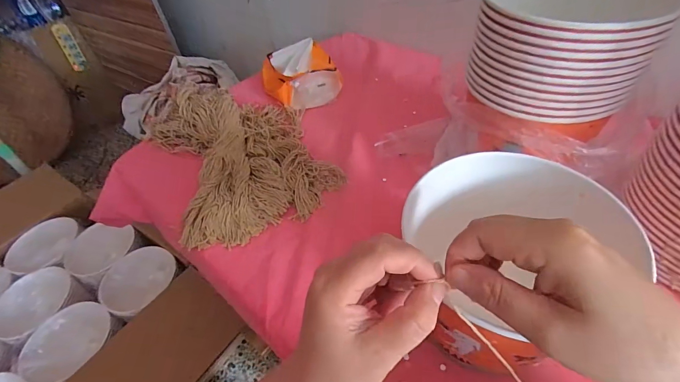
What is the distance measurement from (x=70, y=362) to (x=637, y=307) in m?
0.901

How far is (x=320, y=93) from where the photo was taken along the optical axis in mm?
612

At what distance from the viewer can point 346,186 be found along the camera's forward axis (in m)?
0.473

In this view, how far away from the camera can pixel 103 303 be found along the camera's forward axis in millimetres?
733

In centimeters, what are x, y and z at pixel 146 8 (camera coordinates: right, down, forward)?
(-91.4, -86.0, 159.8)

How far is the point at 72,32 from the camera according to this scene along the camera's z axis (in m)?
1.798

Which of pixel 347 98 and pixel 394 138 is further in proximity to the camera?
pixel 347 98

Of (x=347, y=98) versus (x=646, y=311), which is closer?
(x=646, y=311)

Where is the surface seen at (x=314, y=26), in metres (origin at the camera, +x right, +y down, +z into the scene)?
(-0.073, -0.467, 0.960)

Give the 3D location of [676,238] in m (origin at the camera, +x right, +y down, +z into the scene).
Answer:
(0.311, 0.044, 0.313)

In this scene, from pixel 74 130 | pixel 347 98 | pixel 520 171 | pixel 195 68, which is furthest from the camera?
pixel 74 130

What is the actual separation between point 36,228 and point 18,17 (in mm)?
1530

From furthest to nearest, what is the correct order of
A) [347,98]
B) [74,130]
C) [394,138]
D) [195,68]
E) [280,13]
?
[74,130], [195,68], [280,13], [347,98], [394,138]

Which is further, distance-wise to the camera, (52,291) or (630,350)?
(52,291)

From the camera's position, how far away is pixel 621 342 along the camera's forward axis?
0.470ft

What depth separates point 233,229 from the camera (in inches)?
17.07

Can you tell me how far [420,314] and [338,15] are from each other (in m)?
0.887

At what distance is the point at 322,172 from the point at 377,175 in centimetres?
7.8

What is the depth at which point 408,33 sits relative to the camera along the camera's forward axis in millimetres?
773

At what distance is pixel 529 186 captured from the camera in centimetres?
30.3

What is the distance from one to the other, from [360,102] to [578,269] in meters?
0.494

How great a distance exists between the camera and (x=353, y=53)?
2.456 ft

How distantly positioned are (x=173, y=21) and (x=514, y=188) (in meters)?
1.554
